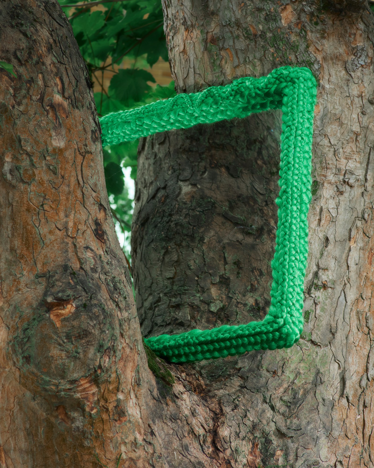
what's the real distance the green rope seen at x=289, y=200 to the green leaf seen at x=130, y=85
In m, please. Answer in a sentence. The straight-line distance between the green rope seen at x=289, y=200 and the green leaf seen at x=130, y=85 is 0.89 meters.
What is the distance between the camera and the green leaf seen at x=130, y=85, in m? Answer in a sentence. The green leaf seen at x=130, y=85 sits 1.84 meters from the camera.
From this vantage point, how far off is the green rope, in m? Answer in a sentence. From the lens, the green rope is about 1.09 meters away.
How far into the scene is the surface at x=310, y=273, counting from the camera, in m? Answer in a sentence. The estimated depth of the surface at x=310, y=273 from the camera is 1.13 meters.
